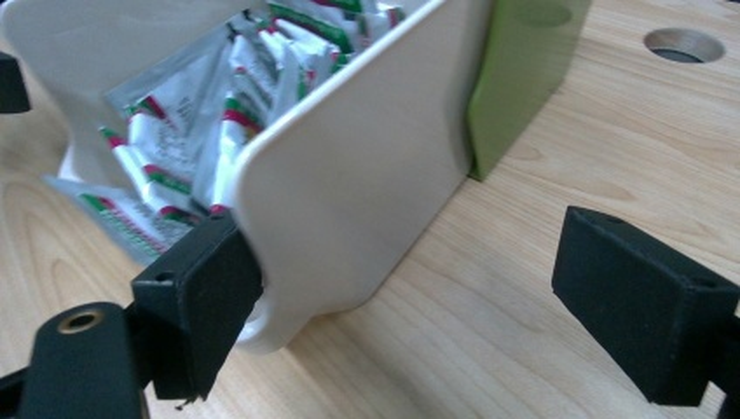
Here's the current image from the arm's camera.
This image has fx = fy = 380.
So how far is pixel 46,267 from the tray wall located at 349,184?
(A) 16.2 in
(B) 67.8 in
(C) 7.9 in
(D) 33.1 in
(C)
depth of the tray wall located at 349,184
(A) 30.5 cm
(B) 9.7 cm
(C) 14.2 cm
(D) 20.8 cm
(B)
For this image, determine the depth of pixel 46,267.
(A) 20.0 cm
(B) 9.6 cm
(A)
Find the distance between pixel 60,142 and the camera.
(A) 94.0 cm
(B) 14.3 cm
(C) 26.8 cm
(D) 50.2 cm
(C)
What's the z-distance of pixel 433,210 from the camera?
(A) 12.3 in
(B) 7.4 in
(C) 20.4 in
(B)
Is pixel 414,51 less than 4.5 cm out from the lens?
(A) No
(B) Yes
(A)
